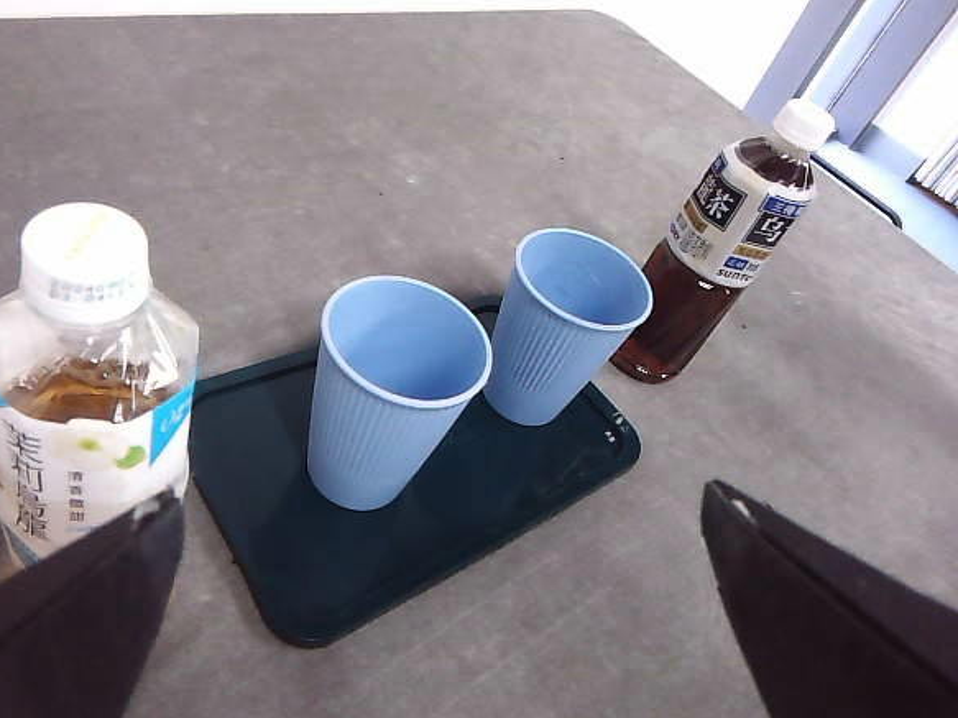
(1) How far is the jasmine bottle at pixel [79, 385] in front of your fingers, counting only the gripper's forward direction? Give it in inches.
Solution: 3.3in in the pointing direction.
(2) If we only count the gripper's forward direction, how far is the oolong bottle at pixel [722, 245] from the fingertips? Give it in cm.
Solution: 35.2cm.
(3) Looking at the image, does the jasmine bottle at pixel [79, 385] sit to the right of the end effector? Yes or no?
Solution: no
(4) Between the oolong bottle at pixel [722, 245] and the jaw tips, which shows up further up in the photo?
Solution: The oolong bottle at pixel [722, 245] is further up in the photo.
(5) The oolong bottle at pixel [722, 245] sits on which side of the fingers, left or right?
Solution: That's right.
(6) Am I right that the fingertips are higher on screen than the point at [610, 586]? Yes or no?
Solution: Yes.
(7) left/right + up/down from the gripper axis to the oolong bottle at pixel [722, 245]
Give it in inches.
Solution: It's 6.8in right and 1.7in down.
